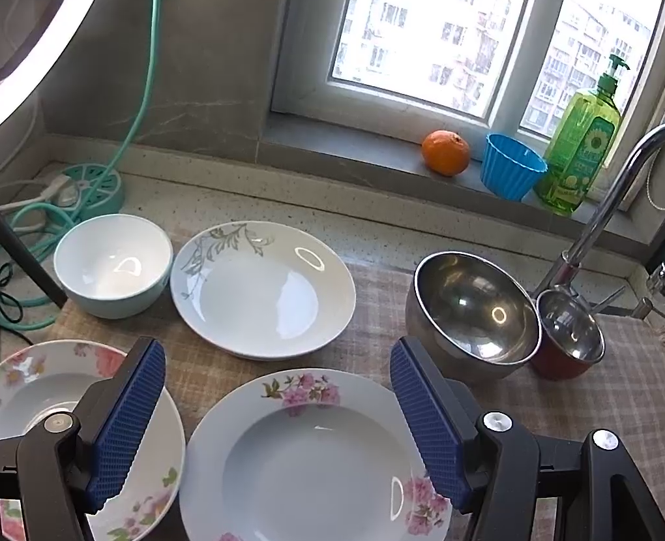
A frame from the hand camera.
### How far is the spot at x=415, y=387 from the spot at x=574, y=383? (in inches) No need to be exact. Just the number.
17

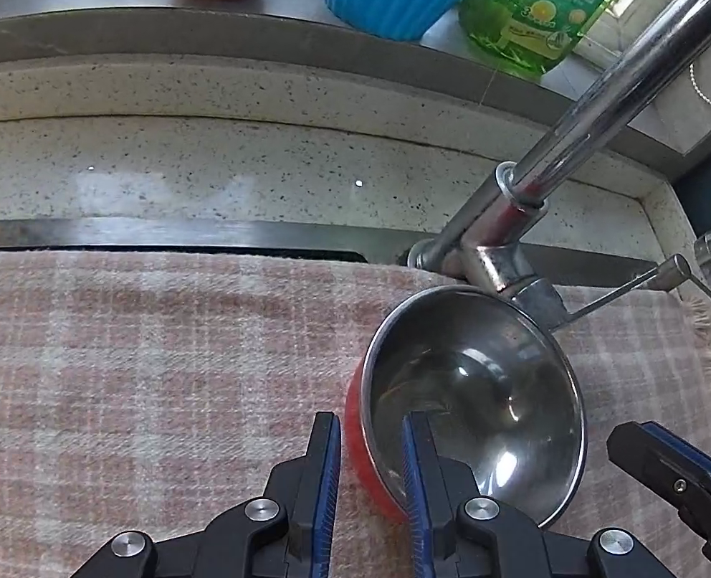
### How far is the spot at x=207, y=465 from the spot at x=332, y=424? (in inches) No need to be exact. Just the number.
4

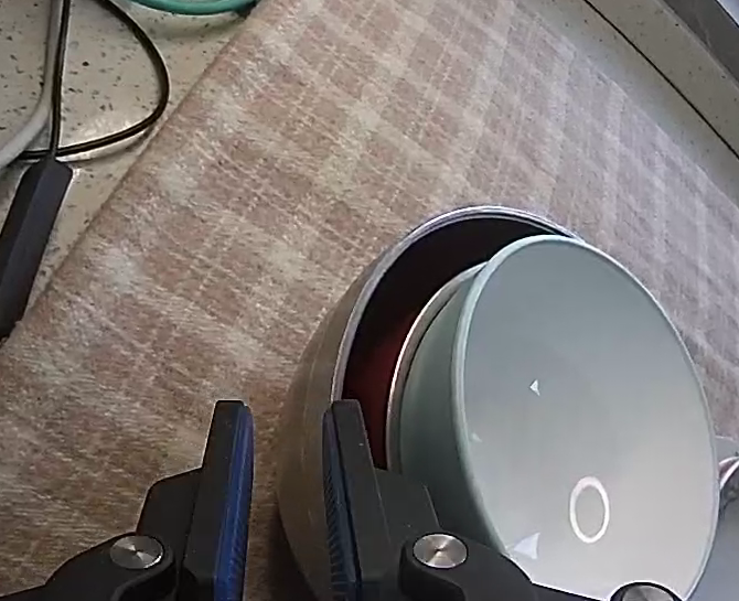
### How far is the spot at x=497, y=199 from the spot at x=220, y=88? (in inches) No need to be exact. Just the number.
5

